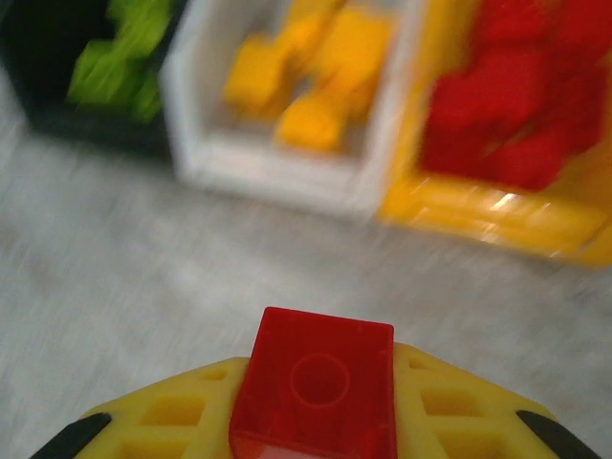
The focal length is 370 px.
### i need the depth for the spot at x=387, y=431
A: 41 mm
B: 63 mm
B

### How far is the spot at x=387, y=431 located from the spot at x=223, y=76?
A: 220 mm
B: 156 mm
A

### What's the camera depth reading for the spot at x=72, y=410?
A: 152 mm
B: 238 mm
B

### Is distance camera to the spot at x=599, y=185 smaller than 400 mm?
A: No
B: Yes
B

### How far away from the viewer does the spot at x=31, y=328 sit?
A: 255 mm
B: 174 mm
C: 119 mm
A

### Work out how far the spot at x=151, y=350 is from the camera's viewpoint.
A: 116 mm
B: 56 mm
C: 497 mm
D: 240 mm
D

### What is the distance between the spot at x=580, y=106 and the spot at x=72, y=410, measured point to point?
A: 182 mm
B: 714 mm
C: 92 mm
D: 360 mm
D

### How far away from the viewer does the spot at x=580, y=106 sit?
A: 443 mm
B: 210 mm
B

